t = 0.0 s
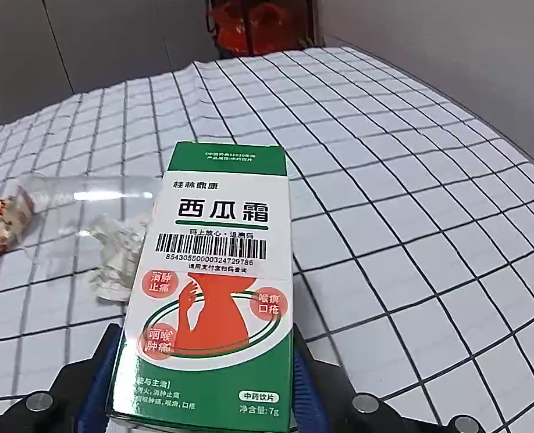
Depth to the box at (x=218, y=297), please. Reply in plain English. From where the picture was taken, the box at (x=218, y=297) is about 4.2 in away.
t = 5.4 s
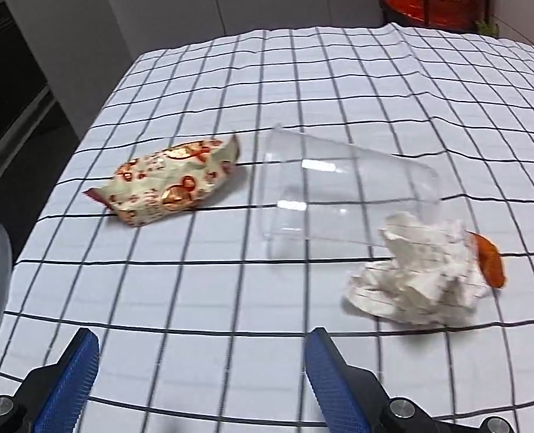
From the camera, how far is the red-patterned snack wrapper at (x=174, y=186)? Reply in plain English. The red-patterned snack wrapper at (x=174, y=186) sits 9.5 in from the camera.
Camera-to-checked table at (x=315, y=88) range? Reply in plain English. In camera coordinates, the checked table at (x=315, y=88) has a depth of 13.9 in.
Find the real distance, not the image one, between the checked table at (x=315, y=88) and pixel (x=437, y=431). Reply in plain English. Measured point to point, the checked table at (x=315, y=88) and pixel (x=437, y=431) are 13.4 in apart.
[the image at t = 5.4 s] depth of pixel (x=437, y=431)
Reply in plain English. Relative to the camera, pixel (x=437, y=431) sits at a depth of 2.5 in.
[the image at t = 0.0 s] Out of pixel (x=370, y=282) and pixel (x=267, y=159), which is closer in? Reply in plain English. Between pixel (x=370, y=282) and pixel (x=267, y=159), the lens is nearest to pixel (x=267, y=159).
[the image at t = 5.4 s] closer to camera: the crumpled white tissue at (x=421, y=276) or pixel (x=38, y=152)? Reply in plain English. From the camera's viewpoint, the closer of the crumpled white tissue at (x=421, y=276) and pixel (x=38, y=152) is the crumpled white tissue at (x=421, y=276).
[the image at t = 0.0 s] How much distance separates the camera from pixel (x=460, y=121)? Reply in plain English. From the lens, pixel (x=460, y=121) is about 15.0 in away.
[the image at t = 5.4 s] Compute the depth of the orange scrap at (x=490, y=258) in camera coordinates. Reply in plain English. The scene depth at the orange scrap at (x=490, y=258) is 6.7 in.
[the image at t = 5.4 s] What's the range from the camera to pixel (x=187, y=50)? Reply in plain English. Measured from the camera, pixel (x=187, y=50) is 19.1 in away.
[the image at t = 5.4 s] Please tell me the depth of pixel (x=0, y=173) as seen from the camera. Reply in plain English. The scene depth at pixel (x=0, y=173) is 21.2 in.
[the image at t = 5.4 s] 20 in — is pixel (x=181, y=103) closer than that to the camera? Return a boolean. True
